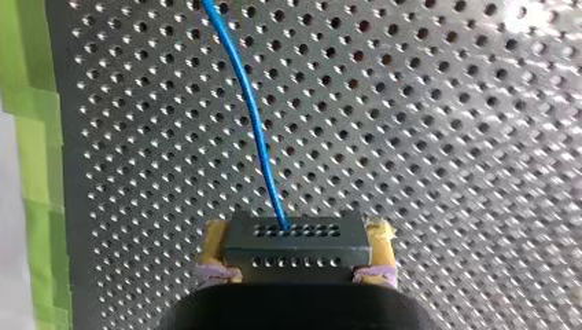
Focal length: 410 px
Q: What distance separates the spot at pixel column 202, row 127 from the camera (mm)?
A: The camera is 344 millimeters from the spot at pixel column 202, row 127.
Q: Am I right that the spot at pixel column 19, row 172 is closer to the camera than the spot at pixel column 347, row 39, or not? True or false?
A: False
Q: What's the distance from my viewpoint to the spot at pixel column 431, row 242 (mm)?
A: Roughly 346 millimeters.
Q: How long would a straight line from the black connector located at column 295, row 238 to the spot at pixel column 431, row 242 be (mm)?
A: Looks like 268 millimeters.
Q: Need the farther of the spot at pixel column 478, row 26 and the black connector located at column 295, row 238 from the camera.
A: The spot at pixel column 478, row 26 sits farther back.
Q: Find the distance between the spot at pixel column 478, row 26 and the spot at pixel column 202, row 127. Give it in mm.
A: They're about 217 millimeters apart.
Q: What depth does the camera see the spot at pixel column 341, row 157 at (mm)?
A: I'd estimate 343 millimeters.
